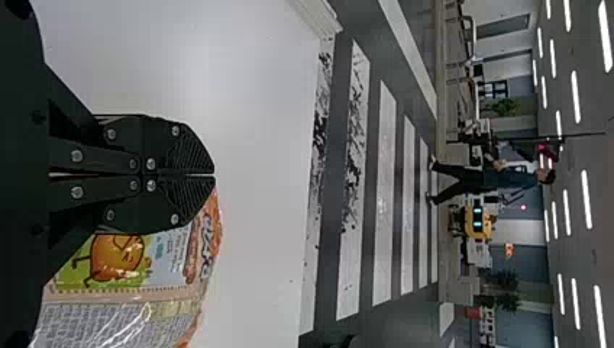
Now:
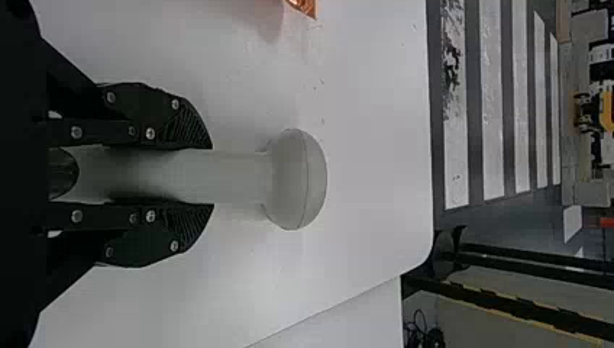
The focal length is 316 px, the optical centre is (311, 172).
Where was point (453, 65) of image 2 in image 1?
[354, 183]
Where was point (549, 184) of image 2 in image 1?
[428, 283]
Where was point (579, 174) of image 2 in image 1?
[452, 272]
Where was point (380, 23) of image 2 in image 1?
[256, 300]
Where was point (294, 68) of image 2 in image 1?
out of view
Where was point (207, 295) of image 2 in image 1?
out of view
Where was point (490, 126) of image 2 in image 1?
[381, 235]
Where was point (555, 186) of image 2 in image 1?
[433, 284]
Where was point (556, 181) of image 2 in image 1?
[434, 280]
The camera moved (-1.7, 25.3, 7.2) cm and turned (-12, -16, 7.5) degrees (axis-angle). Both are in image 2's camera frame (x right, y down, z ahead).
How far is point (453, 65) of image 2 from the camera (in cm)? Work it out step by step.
Same point in image 1: (354, 183)
Lens distortion: small
With the camera's turn undone = (354, 183) rotated by (12, 16, -7.5) degrees = (448, 102)
Shift in y = 102 − 65 = 37 px
Pixels from centre = 102 − 172 = -70 px
Depth = (focal length × move down − pixels from centre × move ahead) / shift = (316 × 25.3 − (-70) × 7.2) / 37 = (7994.8 − (-504)) / 37 = 8498.8 / 37 = 229.7 cm
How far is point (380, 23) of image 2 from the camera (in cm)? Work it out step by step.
Same point in image 1: (256, 300)
Lens distortion: small
With the camera's turn undone = (256, 300) rotated by (12, 16, -7.5) degrees = (358, 228)
Shift in y = 228 − 23 = 205 px
Pixels from centre = 228 − 172 = 56 px
Depth = (focal length × move down − pixels from centre × move ahead) / shift = (316 × 25.3 − 56 × 7.2) / 205 = (7994.8 − 403.2) / 205 = 7591.6 / 205 = 37.0 cm
